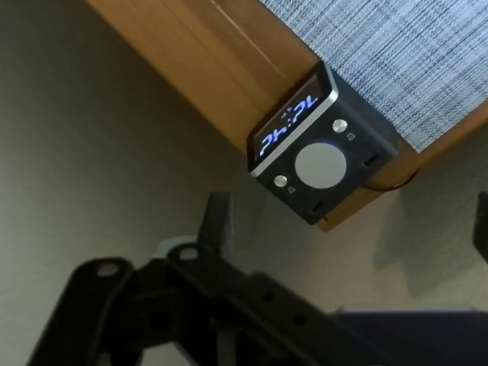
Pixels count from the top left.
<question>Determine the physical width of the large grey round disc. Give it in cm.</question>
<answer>3.8cm</answer>
